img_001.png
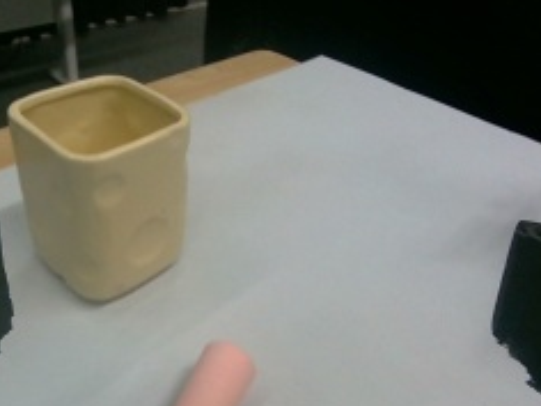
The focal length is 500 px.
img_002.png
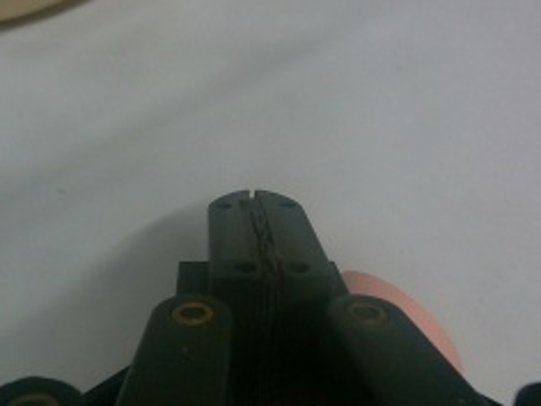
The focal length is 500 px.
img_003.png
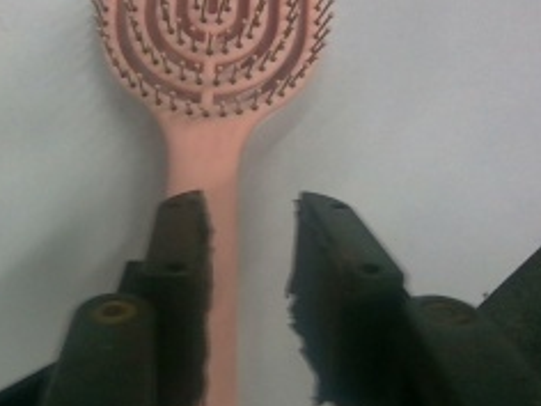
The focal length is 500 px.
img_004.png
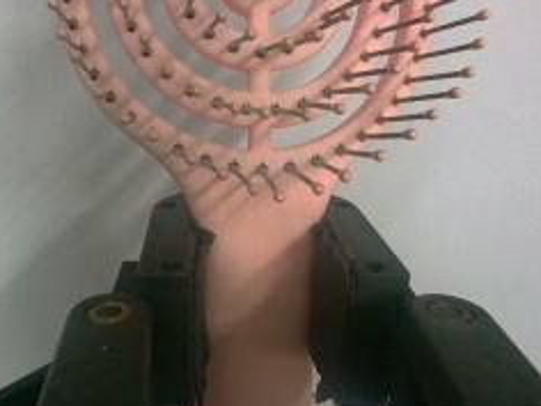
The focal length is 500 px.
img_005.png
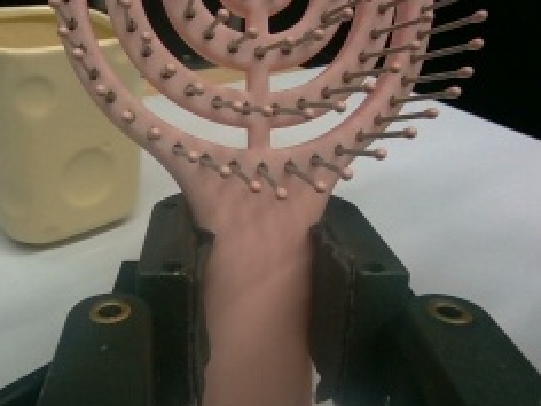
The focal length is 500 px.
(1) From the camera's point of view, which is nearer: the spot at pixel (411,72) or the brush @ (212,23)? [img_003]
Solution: the brush @ (212,23)
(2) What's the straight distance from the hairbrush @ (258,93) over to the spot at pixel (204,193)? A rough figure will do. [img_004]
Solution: 2 centimeters
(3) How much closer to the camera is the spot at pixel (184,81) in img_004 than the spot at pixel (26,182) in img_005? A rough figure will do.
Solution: 16 centimeters
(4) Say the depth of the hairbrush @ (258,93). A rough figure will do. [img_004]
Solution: 8 centimeters
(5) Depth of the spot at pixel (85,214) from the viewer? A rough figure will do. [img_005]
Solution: 26 centimeters
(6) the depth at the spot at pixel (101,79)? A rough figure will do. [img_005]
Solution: 8 centimeters
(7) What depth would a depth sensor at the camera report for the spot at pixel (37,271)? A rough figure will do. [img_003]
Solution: 16 centimeters
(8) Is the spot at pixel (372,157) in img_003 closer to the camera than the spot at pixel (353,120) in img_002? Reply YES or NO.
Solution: NO
